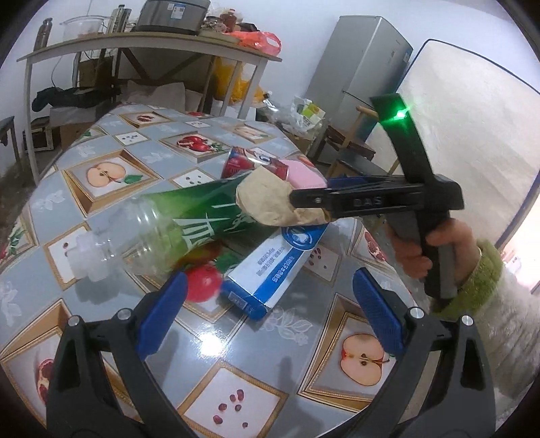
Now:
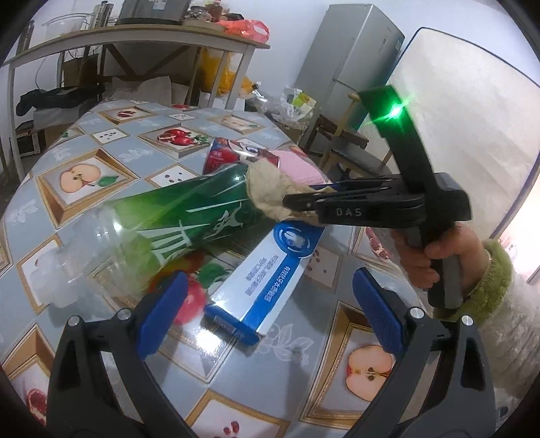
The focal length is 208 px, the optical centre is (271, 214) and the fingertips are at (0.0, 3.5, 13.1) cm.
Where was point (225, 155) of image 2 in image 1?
[241, 163]
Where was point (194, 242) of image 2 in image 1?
[216, 233]
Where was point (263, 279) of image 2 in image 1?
[271, 264]
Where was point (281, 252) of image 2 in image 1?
[287, 244]
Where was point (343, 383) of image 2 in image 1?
[338, 364]
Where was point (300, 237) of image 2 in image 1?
[304, 234]
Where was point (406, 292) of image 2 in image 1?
[401, 291]
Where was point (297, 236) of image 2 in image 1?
[301, 233]
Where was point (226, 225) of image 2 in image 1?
[242, 221]
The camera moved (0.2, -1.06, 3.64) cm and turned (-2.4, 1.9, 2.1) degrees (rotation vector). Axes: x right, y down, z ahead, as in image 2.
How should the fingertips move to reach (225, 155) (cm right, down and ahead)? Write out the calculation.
In image 1: (241, 163)
Lens distortion: small
With the camera's turn undone = (241, 163) rotated by (2.4, -1.9, -2.1) degrees = (231, 155)
Parallax in x = 231 − 225 = 6 px, too small to triangulate
Depth by eye ≈ 23.7 cm
Right of the camera ≈ -5.4 cm
Down from the camera ≈ -7.1 cm
Offset = (right, down, depth) − fingertips = (-5.4, -7.1, 23.7) − (0.0, 3.5, 13.1) = (-5.4, -10.6, 10.6) cm
Would closing now pinch that exact spot? no
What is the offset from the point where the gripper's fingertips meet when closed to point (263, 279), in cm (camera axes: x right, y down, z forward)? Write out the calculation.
In image 1: (271, 264)
Lens distortion: small
With the camera's turn undone = (271, 264) rotated by (2.4, -1.9, -2.1) degrees = (266, 255)
Parallax in y = 255 − 279 = -24 px
Pixels from centre = 255 − 214 = 41 px
Depth = (focal length × move down − pixels from centre × move ahead) / parallax = (208 × (-1.06) − 41 × 3.64) / (-24) = (-220.48 − 149.24) / (-24) = -369.72 / (-24) = 15.4 cm
Right of the camera ≈ -0.6 cm
Down from the camera ≈ 5.0 cm
Offset = (right, down, depth) − fingertips = (-0.6, 5.0, 15.4) − (0.0, 3.5, 13.1) = (-0.6, 1.5, 2.3) cm
Would closing now pinch that exact spot? no
